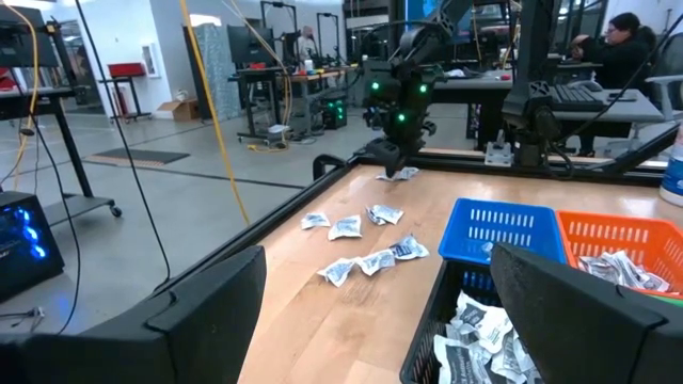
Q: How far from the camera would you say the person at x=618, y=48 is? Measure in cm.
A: 238.2
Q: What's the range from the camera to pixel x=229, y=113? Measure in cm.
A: 432.0
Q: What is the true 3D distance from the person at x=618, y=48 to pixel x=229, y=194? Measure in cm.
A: 292.9
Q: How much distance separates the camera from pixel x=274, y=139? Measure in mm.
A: 3673
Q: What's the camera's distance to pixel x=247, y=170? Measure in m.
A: 2.937
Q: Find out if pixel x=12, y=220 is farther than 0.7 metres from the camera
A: Yep
